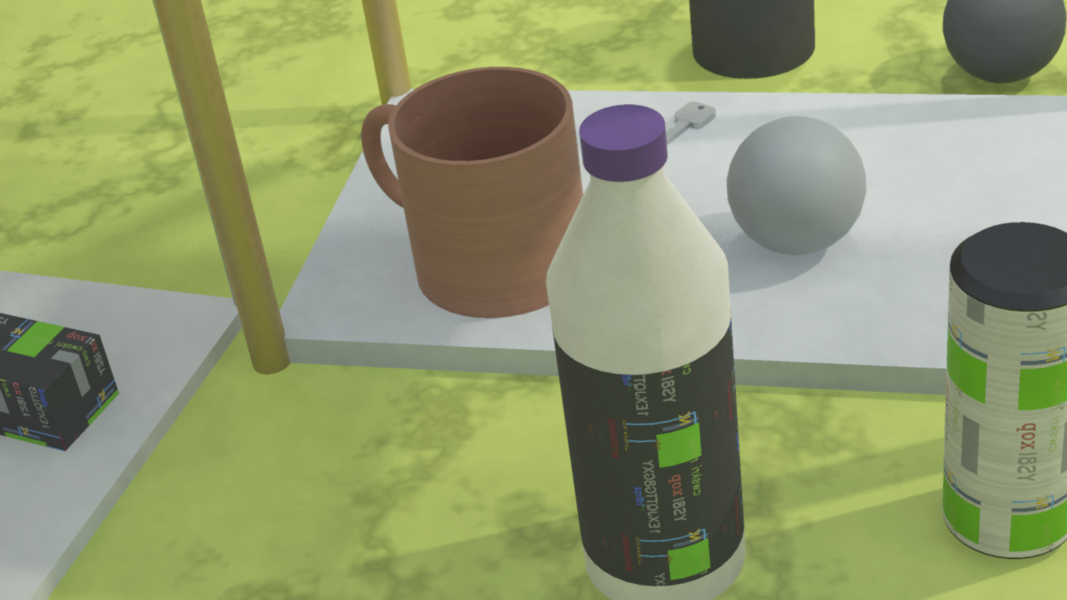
**Question:** Any idea how far the key located at <690, 118> is from the mug located at <487, 205>?
a: 20cm
b: 38cm
c: 5cm
d: 10cm
**Answer:** a

**Question:** Is the ball located at <796, 185> more than 40cm from where the picture was taken?
a: Yes
b: No
**Answer:** a

**Question:** What's the difference between how far the key located at <690, 118> is and how far the mug located at <487, 205> is from the camera?
a: 16cm
b: 32cm
**Answer:** a

